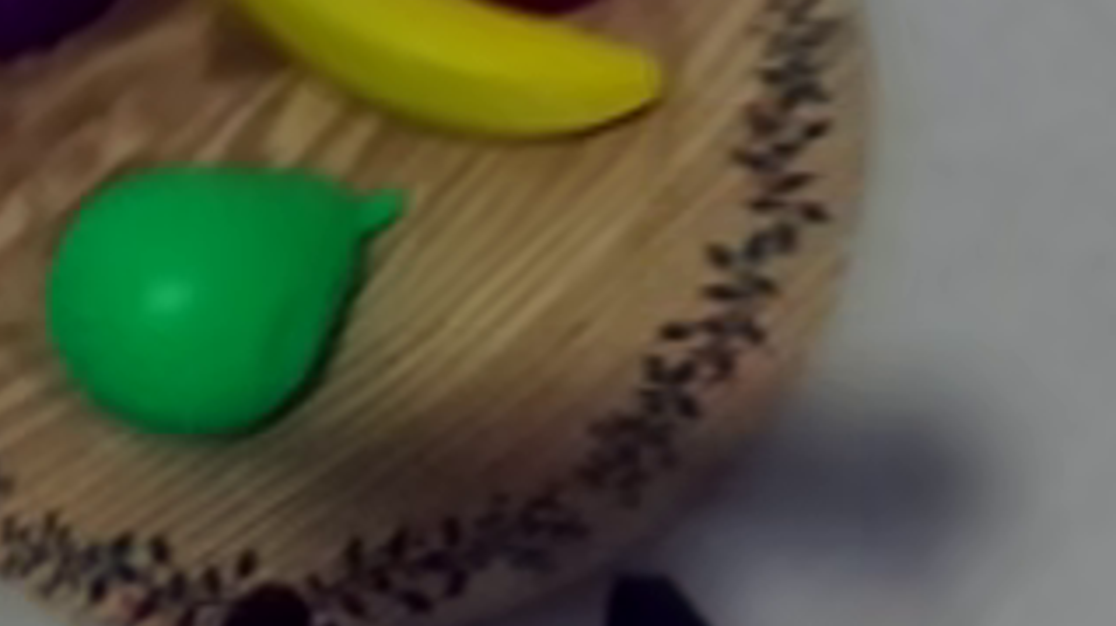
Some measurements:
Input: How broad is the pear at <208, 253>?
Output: Around 6.9 cm across.
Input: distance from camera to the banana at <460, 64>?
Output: It's about 31.9 cm away.
